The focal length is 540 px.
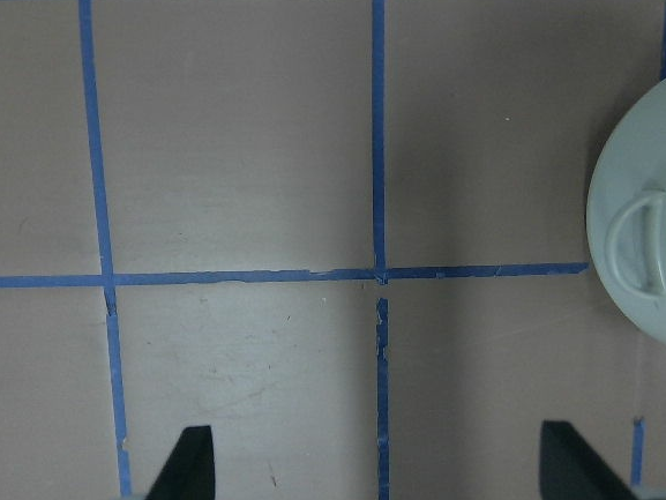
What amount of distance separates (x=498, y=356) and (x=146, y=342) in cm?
31.9

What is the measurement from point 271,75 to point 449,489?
41.1cm

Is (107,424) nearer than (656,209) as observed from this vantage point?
No

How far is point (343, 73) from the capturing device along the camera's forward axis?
17.72 inches

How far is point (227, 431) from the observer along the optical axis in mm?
496

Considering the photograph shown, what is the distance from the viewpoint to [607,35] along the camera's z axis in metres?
0.449

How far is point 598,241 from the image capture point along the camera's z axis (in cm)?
42.3

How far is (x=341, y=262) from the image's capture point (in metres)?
0.475

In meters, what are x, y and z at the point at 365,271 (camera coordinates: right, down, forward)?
(0.029, 0.020, 0.477)

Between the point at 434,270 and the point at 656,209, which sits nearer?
the point at 656,209

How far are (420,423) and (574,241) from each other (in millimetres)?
215

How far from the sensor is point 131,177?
460 millimetres

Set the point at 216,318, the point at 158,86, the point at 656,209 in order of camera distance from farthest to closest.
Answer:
the point at 216,318 > the point at 158,86 > the point at 656,209

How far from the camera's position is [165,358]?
0.485 meters

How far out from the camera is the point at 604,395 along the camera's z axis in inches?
19.64

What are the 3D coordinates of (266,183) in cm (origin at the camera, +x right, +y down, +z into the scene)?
(-5.8, -5.8, 46.3)

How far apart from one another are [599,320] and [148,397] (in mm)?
417

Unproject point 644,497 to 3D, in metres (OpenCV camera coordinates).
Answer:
(0.299, 0.237, 0.515)

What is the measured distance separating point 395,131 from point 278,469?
0.328 m

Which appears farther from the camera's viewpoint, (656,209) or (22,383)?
(22,383)

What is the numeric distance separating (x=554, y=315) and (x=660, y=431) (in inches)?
6.16

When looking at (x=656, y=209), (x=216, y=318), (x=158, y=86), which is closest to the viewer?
(x=656, y=209)

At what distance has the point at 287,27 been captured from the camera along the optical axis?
0.443 m
